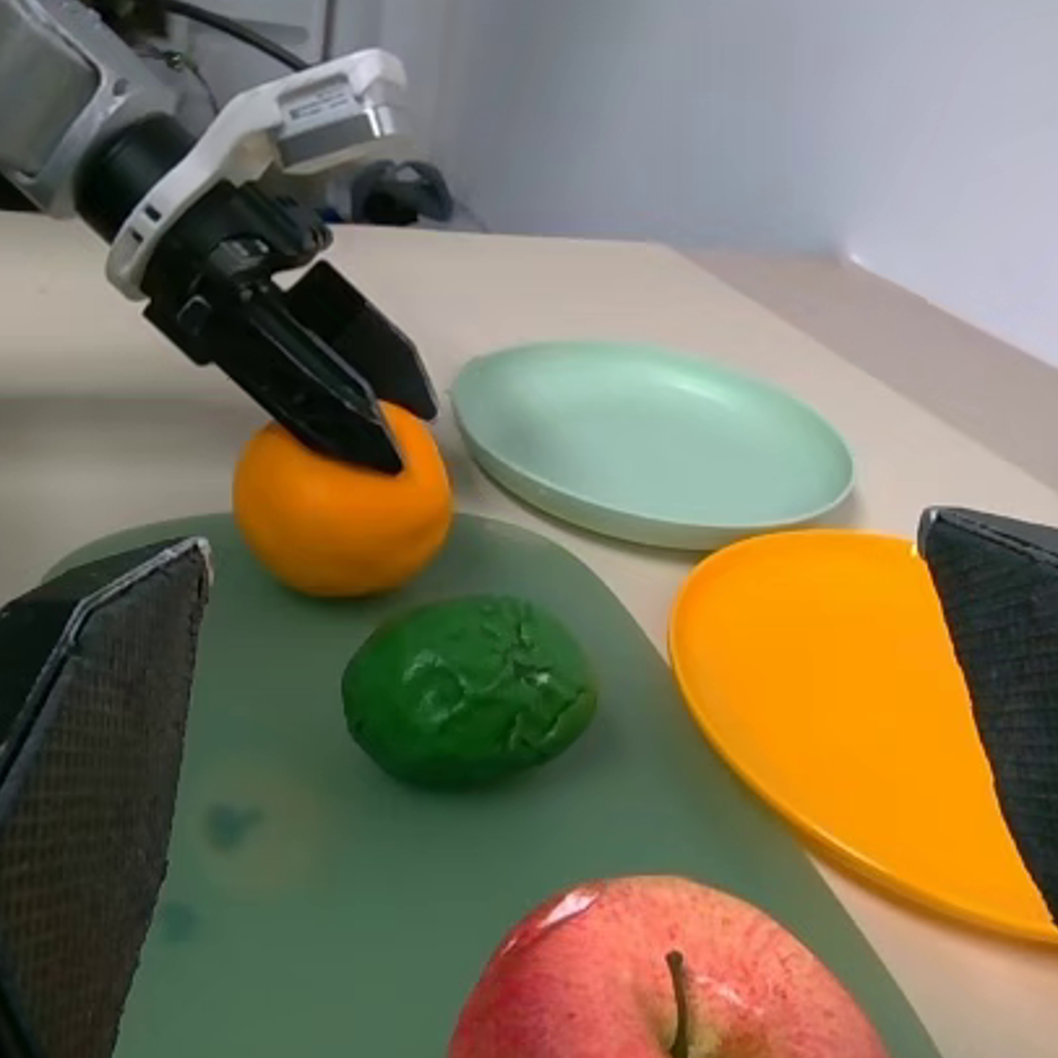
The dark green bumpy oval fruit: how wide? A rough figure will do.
6 cm

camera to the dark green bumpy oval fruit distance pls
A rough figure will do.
27 cm

